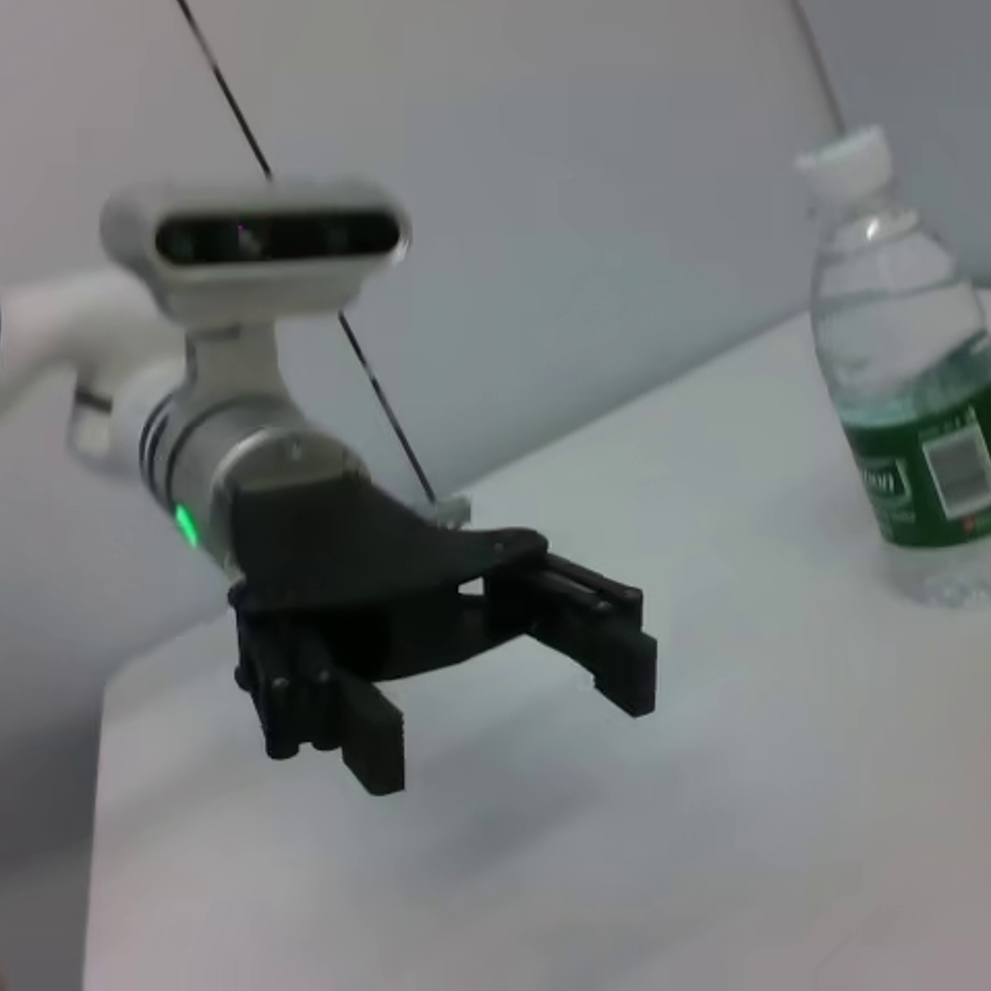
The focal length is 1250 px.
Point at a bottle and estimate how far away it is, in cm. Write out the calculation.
Location: (902, 343)
Edge pixels: (836, 143), (988, 599)
Span in pixels = sqrt((988 - 836)^2 + (599 - 143)^2) = 481 px
Actual span ≈ 17.7 cm
Depth = focal length * actual span / span in pixels = 1250 * 17.7 / 481 = 46.0 cm
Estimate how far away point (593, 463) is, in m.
0.79
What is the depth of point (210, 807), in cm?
57.5
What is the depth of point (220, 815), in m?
0.56
